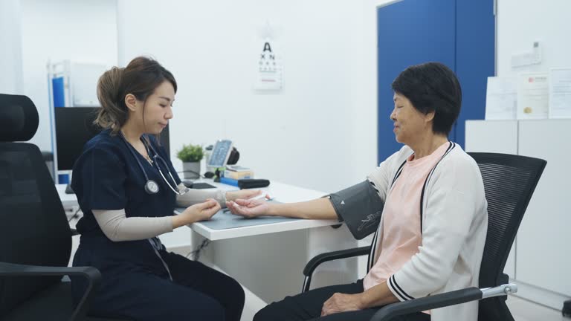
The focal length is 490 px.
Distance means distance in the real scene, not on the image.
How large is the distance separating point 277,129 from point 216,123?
0.61m

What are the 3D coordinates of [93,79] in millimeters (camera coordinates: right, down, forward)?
(-2313, -980, 5910)

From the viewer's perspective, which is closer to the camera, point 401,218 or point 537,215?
point 401,218

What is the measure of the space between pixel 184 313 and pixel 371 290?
0.54 m

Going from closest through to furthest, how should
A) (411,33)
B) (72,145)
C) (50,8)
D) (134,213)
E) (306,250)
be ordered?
(134,213) < (306,250) < (72,145) < (411,33) < (50,8)

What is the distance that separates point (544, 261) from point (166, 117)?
2.23 meters

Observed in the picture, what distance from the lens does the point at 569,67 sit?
9.04 feet

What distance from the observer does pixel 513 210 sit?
126 cm

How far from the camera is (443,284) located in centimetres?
130

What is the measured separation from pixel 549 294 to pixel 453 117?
6.08ft

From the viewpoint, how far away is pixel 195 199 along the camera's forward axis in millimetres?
1978

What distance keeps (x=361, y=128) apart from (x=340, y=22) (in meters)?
1.03

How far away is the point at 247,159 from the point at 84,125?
1943 millimetres

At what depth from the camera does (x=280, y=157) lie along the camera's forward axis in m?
4.56

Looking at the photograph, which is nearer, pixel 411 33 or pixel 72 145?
pixel 72 145

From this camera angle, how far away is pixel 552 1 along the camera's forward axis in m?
3.04

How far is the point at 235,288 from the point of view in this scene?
1.79m

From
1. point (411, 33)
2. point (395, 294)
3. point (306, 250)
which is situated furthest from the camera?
point (411, 33)

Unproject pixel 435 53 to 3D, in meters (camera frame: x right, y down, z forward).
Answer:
(1.18, -0.84, 3.87)

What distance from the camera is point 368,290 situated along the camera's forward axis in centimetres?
138

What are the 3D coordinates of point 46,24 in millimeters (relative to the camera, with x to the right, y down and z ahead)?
(-3026, -1717, 6215)

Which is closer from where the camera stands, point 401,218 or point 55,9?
point 401,218

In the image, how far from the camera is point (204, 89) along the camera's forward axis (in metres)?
4.12
